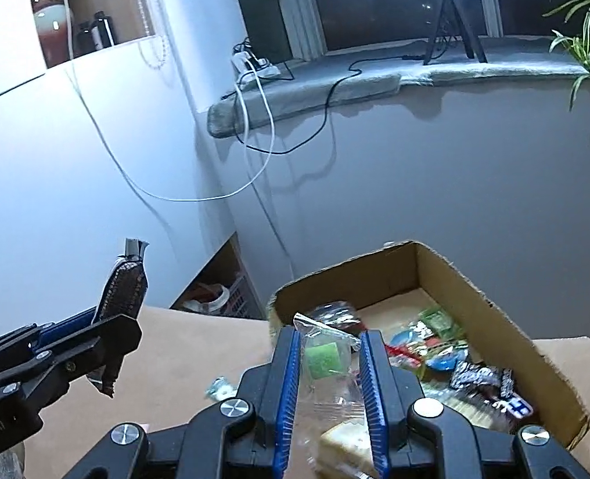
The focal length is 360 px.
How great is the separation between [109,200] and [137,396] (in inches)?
14.64

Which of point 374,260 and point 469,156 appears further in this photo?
point 469,156

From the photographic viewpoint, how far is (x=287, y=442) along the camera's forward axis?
7.3 cm

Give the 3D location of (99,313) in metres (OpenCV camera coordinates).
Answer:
(-0.095, 0.035, 0.152)

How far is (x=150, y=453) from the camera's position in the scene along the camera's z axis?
67mm

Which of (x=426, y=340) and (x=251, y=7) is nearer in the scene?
(x=426, y=340)

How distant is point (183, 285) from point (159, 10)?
61.9cm

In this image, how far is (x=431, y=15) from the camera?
106.5 cm

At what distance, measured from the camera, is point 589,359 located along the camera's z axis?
8.93 inches

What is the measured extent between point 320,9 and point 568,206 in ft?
3.848

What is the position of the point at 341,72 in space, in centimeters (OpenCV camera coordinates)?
(9.1, -35.3, 69.1)

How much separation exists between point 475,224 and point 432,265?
375 millimetres

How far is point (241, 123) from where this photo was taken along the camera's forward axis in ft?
2.349

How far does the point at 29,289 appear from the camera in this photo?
1.433ft

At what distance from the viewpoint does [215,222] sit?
848 mm

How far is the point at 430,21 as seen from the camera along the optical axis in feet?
3.542

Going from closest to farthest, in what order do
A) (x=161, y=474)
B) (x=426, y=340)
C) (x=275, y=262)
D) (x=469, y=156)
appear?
(x=161, y=474)
(x=426, y=340)
(x=469, y=156)
(x=275, y=262)

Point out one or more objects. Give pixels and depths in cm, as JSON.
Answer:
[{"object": "bar", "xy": [123, 289], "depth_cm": 15.3}, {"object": "cardboard box", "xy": [472, 294], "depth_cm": 27.8}, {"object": "small green-wrapped snack", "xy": [220, 389], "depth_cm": 33.2}, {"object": "bagged bread", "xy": [348, 447], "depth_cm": 17.1}, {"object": "green candy", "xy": [324, 356], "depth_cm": 11.3}]
